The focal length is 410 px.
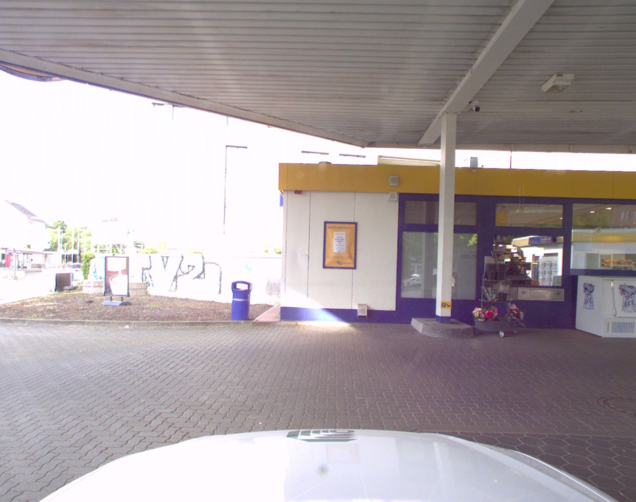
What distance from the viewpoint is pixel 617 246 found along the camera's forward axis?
45.5 ft

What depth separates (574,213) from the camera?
11.3 meters

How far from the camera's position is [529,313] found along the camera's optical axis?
923cm

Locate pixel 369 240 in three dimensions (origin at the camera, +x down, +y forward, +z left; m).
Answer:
(-0.22, 9.38, -1.16)

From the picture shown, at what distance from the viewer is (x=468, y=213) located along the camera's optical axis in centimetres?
946

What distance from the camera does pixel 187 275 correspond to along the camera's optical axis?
55.9 feet

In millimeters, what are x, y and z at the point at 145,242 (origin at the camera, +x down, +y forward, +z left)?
(-684, 37114, 15473)

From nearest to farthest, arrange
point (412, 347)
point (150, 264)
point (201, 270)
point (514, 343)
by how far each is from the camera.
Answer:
point (412, 347) → point (514, 343) → point (201, 270) → point (150, 264)

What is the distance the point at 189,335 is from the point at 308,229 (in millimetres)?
3415

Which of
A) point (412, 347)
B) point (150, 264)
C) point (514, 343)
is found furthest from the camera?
point (150, 264)

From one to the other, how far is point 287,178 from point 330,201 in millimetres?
1072

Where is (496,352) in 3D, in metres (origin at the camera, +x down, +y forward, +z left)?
(1.64, 6.73, -2.92)

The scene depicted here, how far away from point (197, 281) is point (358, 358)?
11.5 meters

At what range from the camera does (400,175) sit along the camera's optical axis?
9334 mm

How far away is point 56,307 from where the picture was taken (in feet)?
40.1

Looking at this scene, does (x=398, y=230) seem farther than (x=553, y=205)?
No

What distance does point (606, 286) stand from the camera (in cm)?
835

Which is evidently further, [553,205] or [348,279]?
[553,205]

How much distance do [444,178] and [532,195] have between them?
2339 millimetres

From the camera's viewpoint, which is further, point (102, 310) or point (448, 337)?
point (102, 310)

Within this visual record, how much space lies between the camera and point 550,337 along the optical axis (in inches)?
322

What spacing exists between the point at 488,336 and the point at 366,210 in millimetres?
3656

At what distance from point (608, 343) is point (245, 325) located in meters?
7.26
